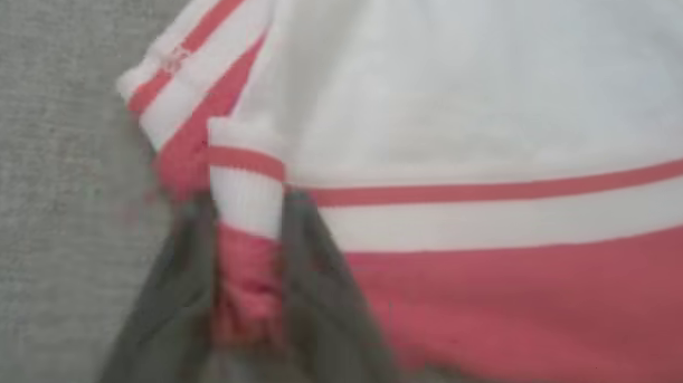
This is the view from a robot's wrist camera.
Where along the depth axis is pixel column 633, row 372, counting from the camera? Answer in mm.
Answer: approx. 119 mm
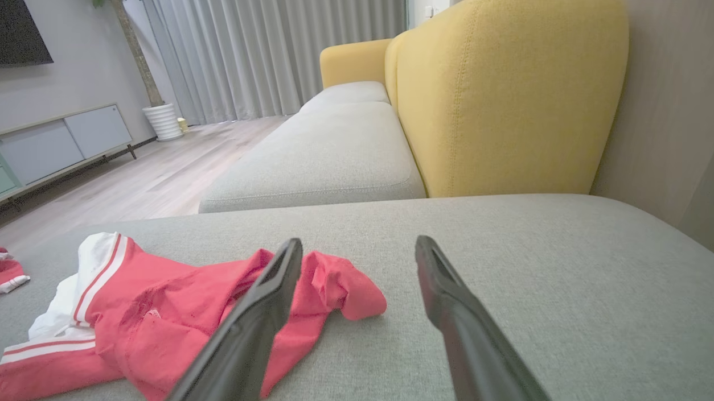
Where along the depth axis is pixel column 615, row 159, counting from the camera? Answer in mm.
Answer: approx. 512 mm
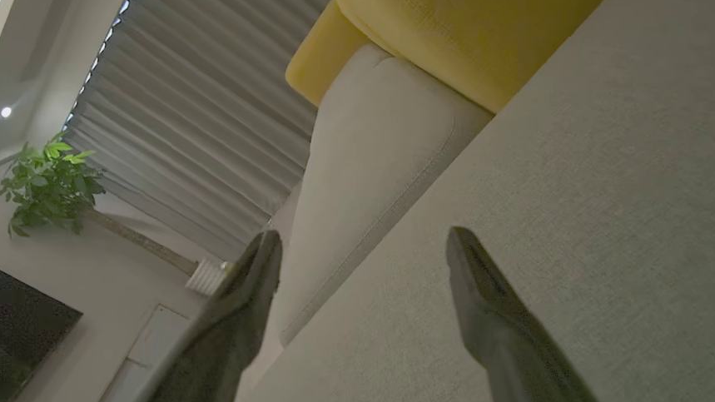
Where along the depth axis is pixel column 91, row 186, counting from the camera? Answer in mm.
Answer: approx. 3361 mm
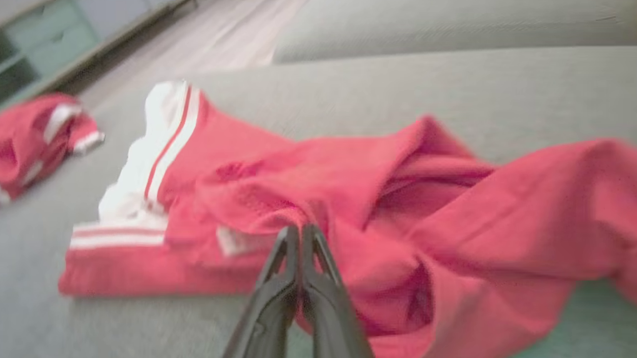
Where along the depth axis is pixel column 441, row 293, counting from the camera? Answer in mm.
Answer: approx. 106 mm
